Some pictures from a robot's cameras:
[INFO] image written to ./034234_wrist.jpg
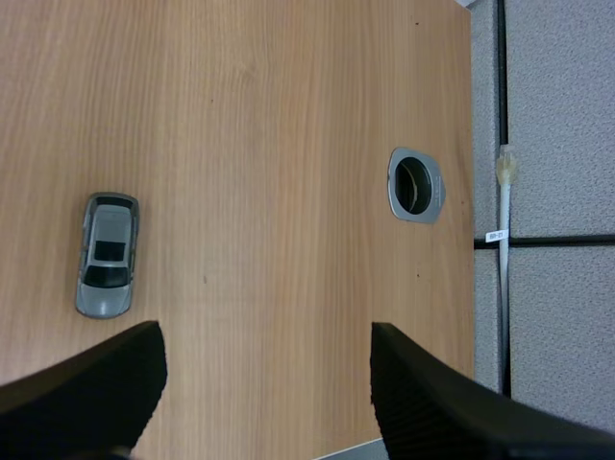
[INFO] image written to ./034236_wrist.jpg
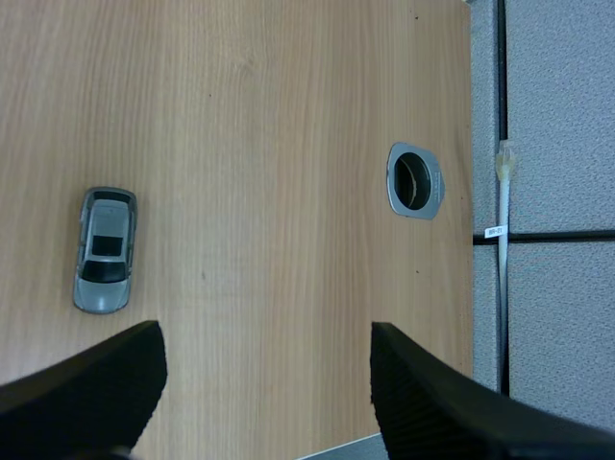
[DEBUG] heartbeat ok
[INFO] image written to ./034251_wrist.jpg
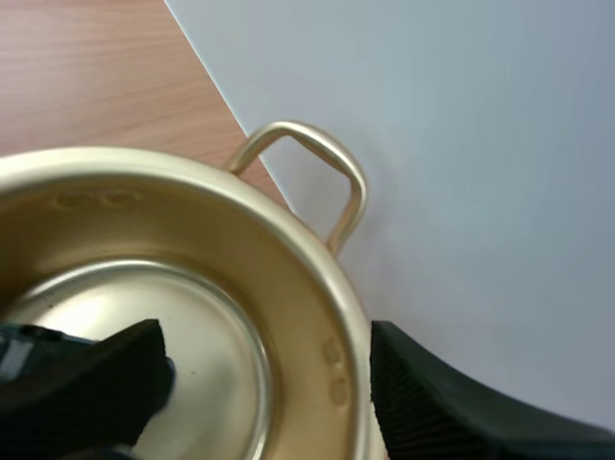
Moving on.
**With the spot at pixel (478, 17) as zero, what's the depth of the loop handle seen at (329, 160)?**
3.7 centimeters

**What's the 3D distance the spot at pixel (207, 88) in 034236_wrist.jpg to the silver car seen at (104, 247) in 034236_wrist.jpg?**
12.7 centimeters

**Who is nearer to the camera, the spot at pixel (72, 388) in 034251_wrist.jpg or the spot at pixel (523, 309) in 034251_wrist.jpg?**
the spot at pixel (72, 388) in 034251_wrist.jpg

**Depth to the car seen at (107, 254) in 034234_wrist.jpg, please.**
19.2 centimeters

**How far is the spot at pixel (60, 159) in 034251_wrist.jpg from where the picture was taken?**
10.7 centimeters

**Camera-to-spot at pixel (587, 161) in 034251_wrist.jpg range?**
10.0 centimeters

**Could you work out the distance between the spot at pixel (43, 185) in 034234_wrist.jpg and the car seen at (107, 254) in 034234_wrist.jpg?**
5.2 centimeters

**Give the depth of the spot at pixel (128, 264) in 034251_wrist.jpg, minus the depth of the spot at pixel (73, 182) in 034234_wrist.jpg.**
-3.7 centimeters

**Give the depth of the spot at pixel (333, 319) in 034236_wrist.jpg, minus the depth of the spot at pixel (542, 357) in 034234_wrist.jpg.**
-8.4 centimeters

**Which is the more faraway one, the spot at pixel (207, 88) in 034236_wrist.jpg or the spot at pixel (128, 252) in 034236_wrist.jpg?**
the spot at pixel (207, 88) in 034236_wrist.jpg

